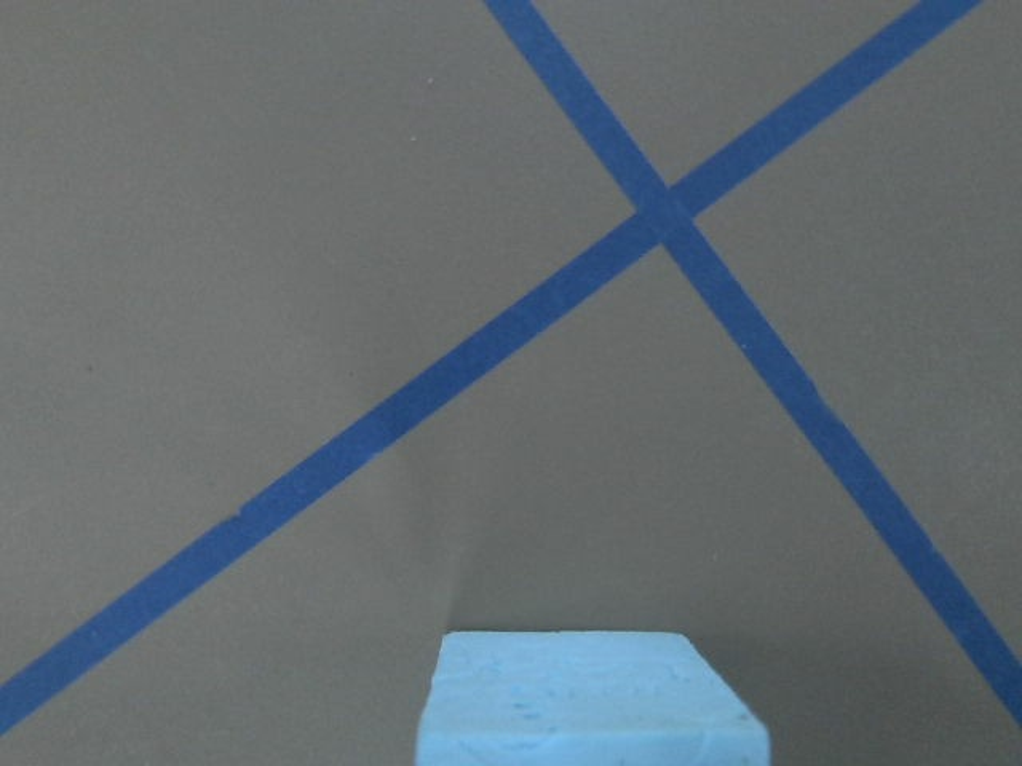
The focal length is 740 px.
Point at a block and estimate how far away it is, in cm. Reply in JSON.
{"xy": [580, 698], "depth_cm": 14.6}
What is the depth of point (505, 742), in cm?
12.8
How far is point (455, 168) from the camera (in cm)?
19.0
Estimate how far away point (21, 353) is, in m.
0.19
